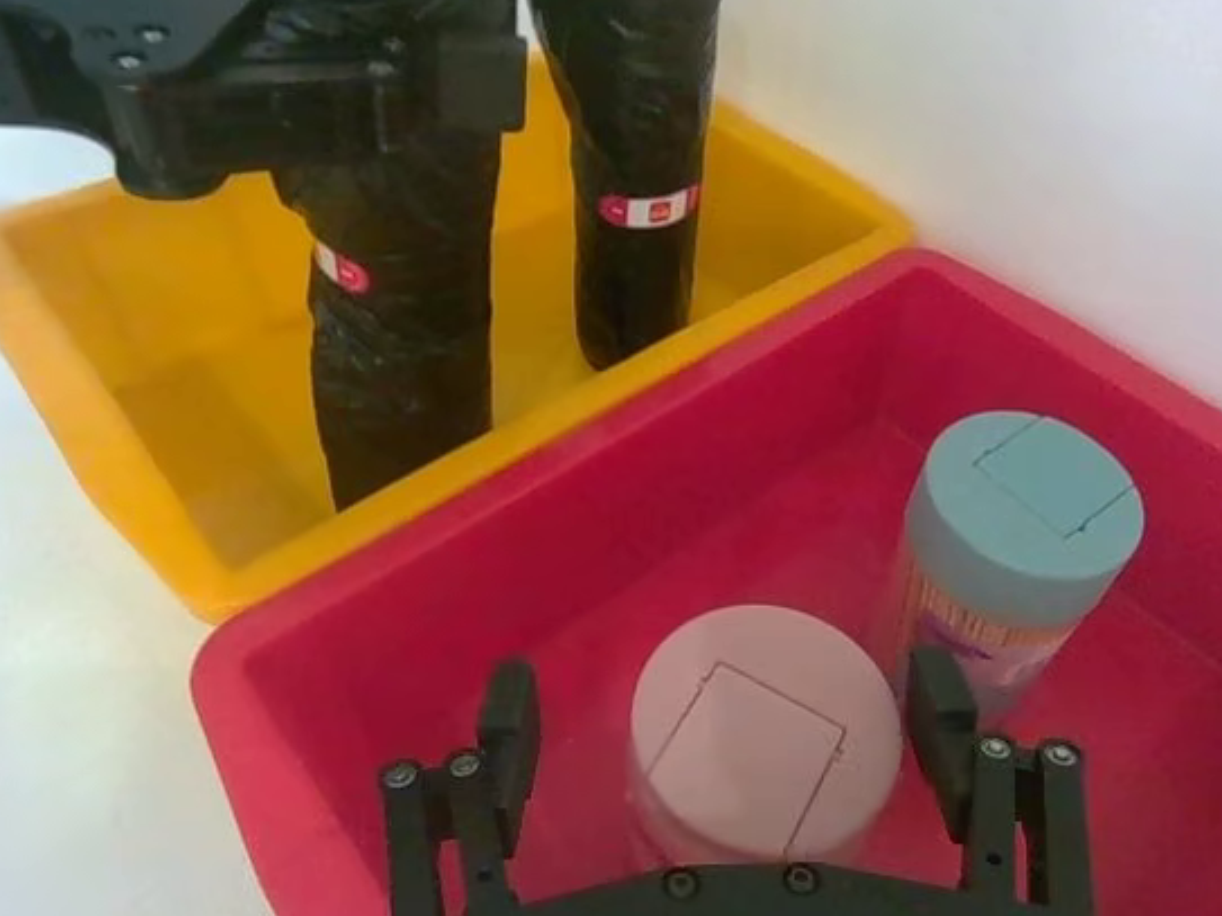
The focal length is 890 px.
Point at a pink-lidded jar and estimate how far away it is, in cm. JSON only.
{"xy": [764, 721], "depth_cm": 15.7}
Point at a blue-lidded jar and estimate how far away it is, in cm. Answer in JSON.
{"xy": [1020, 518], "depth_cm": 19.1}
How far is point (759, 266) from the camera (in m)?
0.335
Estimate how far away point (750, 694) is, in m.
0.160
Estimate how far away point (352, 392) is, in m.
0.236
